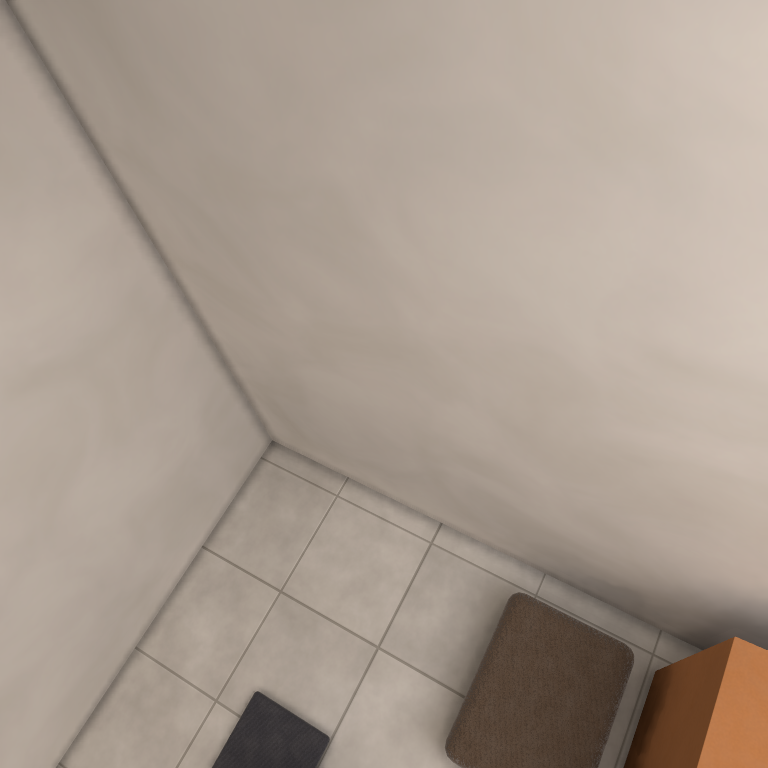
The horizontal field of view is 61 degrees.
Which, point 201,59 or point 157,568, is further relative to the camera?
point 157,568

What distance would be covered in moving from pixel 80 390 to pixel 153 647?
3.568ft

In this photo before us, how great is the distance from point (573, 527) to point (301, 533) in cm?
100.9

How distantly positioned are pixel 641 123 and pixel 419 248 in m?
0.424

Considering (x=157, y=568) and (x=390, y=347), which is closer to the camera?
(x=390, y=347)

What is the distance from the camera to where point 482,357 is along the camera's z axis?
4.012 ft

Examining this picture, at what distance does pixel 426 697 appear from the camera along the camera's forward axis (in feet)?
6.634

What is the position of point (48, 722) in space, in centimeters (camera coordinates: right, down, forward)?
(-97.5, 98.3, 190.8)

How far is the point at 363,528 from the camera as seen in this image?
230.5 centimetres

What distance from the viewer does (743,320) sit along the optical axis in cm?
82.8

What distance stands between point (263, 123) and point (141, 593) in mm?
1645

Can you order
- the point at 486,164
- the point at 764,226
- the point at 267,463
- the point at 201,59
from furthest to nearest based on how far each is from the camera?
1. the point at 267,463
2. the point at 201,59
3. the point at 486,164
4. the point at 764,226

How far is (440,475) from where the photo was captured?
188.3 centimetres

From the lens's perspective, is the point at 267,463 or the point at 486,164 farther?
the point at 267,463

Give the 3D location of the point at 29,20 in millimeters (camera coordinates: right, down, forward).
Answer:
(-572, -587, 1060)

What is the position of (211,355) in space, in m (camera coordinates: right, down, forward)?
(-0.508, -0.084, 1.935)

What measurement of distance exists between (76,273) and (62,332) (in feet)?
0.432

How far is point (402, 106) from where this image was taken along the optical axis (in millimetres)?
818

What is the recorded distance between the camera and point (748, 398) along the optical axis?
945 millimetres

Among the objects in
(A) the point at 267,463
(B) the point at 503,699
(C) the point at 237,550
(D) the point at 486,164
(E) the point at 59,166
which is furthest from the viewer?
(A) the point at 267,463

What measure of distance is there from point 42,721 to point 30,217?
146.7 centimetres

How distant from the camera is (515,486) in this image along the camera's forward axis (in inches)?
65.64

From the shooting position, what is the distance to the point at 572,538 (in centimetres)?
177.1
